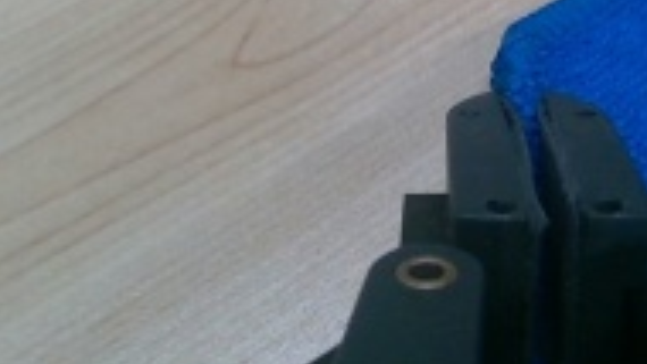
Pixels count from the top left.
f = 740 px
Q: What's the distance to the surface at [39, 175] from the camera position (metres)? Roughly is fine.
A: The estimated depth of the surface at [39, 175] from the camera is 0.13 m.
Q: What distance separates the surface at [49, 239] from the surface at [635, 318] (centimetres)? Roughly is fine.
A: The straight-line distance between the surface at [49, 239] and the surface at [635, 318] is 9 cm.
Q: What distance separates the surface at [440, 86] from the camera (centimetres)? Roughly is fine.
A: Measured from the camera, the surface at [440, 86] is 13 cm away.
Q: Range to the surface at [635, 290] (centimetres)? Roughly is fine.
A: The distance from the camera to the surface at [635, 290] is 7 cm.
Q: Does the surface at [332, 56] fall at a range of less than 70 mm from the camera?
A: No.
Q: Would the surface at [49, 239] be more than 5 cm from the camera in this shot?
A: Yes.
